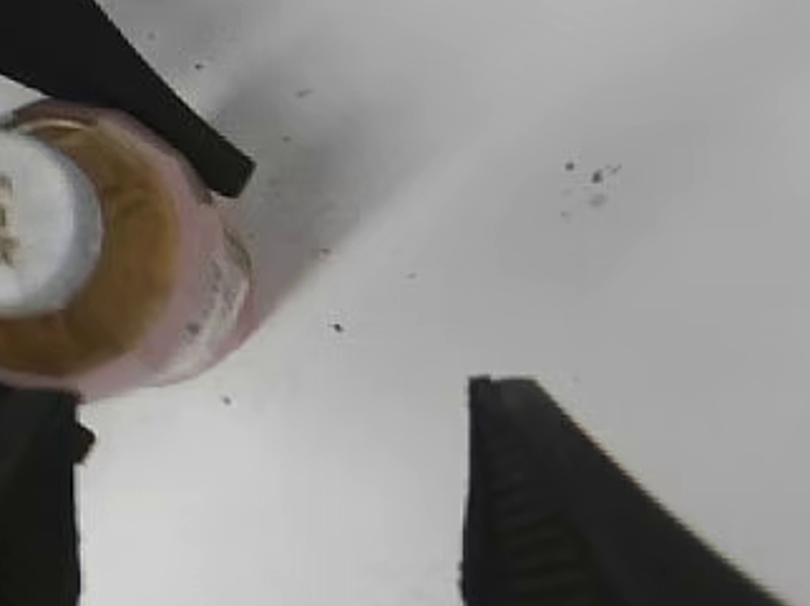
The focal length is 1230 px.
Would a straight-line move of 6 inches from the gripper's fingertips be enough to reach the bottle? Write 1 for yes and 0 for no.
1

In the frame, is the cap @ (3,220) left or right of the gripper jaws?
left

